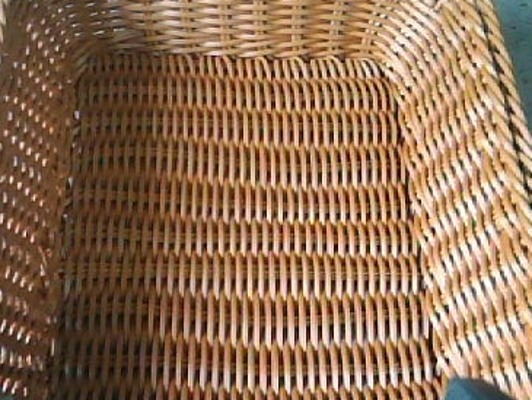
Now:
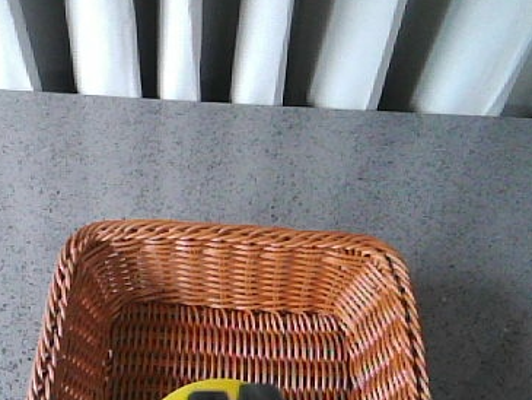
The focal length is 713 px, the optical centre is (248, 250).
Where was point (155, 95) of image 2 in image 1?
out of view
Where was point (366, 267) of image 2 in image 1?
out of view
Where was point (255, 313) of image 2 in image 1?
[269, 60]
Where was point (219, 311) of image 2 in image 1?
[220, 60]
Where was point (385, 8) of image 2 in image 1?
out of view
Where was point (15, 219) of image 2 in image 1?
out of view
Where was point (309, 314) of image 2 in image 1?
[342, 59]
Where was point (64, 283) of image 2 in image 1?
out of view
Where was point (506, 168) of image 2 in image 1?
out of view
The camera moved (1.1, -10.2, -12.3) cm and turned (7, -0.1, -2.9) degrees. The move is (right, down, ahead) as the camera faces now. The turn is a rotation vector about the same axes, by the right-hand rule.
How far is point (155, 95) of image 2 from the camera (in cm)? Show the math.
Match in image 1: out of view, so can't triangulate
Depth ~ 69.8 cm
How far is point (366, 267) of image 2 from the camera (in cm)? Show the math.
Match in image 1: out of view, so can't triangulate
Depth ~ 51.3 cm
